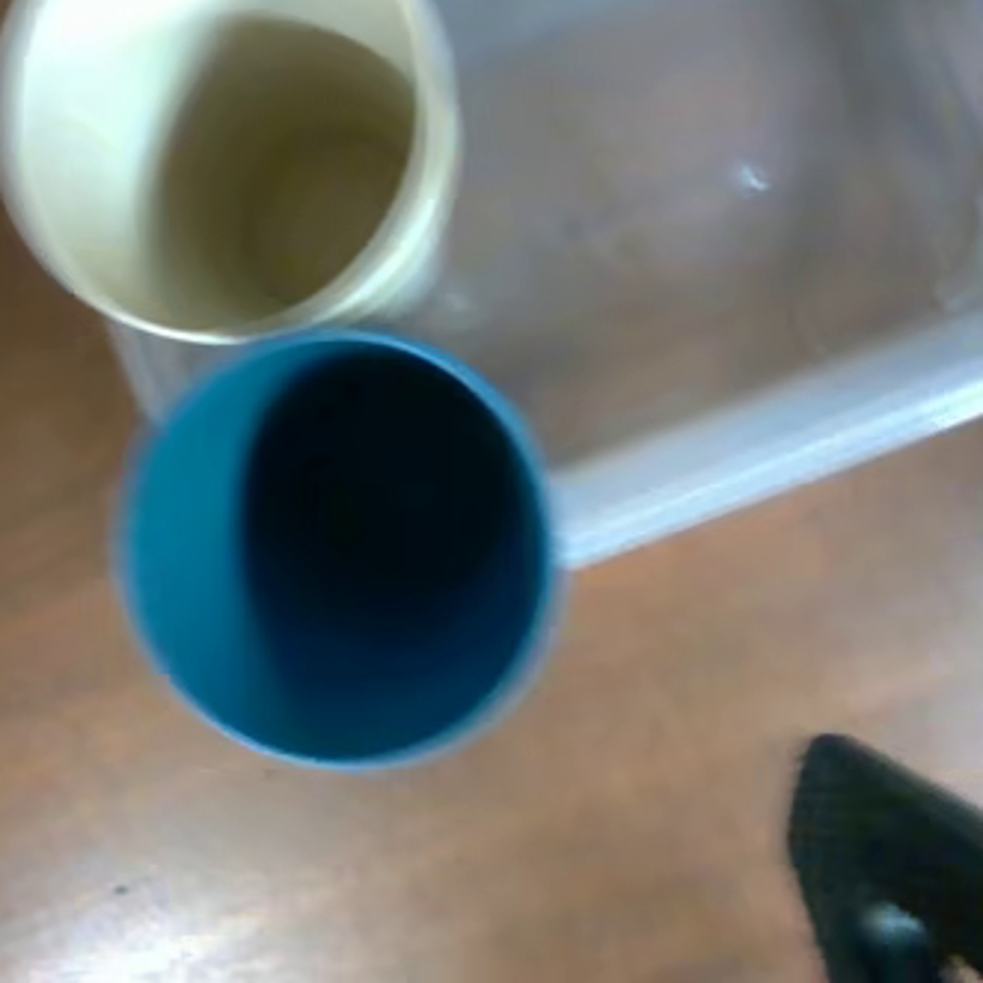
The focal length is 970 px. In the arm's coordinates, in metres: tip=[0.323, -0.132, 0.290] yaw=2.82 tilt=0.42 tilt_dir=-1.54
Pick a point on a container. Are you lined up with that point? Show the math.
Container: at (877, 179)
Going straight down, the gripper lands at: (465, 499)
Offset right in the image ≈ 0.150 m
Offset up in the image ≈ 0.122 m
Image right, in the arm's axes = (cos(yaw), sin(yaw)) = (cos(2.82), sin(2.82)) = (-0.949, 0.316)
Image up, in the arm's axes = (-sin(yaw), cos(yaw)) = (-0.316, -0.949)
Move = offset right × image right + offset up × image up = 0.150 × (-0.949, 0.316) + 0.122 × (-0.316, -0.949) = (-0.181, -0.068) m
New position = tip + move = (0.323, -0.132) + (-0.181, -0.068) = (0.142, -0.200) m
Distance to move = √((-0.181)² + (-0.068)²) = 0.193 m
Lined up (within 0.02 m)? 0.193 ≥ 0.02, so no
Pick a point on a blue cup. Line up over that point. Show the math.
Blue cup: at (337, 518)
Going straight down, the gripper lands at: (465, 499)
Offset right in the image ≈ -0.048 m
Offset up in the image ≈ -0.009 m
Image right, in the arm's axes = (cos(yaw), sin(yaw)) = (cos(2.82), sin(2.82)) = (-0.949, 0.316)
Image up, in the arm's axes = (-sin(yaw), cos(yaw)) = (-0.316, -0.949)
Move = offset right × image right + offset up × image up = -0.048 × (-0.949, 0.316) + (-0.009) × (-0.316, -0.949) = (0.048, -0.007) m
New position = tip + move = (0.323, -0.132) + (0.048, -0.007) = (0.371, -0.139) m
Distance to move = √(0.048² + (-0.007)²) = 0.049 m
Lined up already (within 0.02 m)? 0.049 ≥ 0.02, so no
